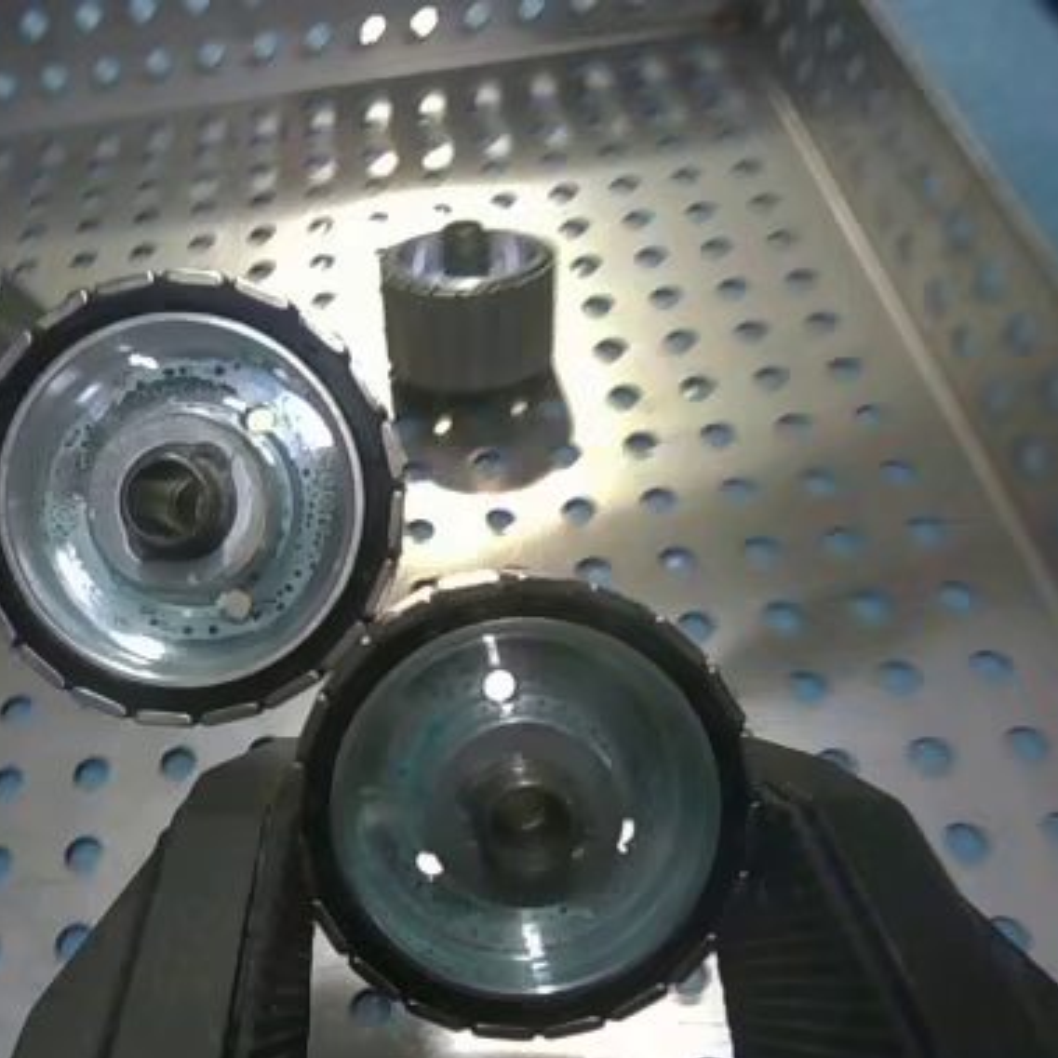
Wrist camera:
Does the small shiny ribbed metal roller seen at [464, 286] have a width larger than 2 centimeters? Yes
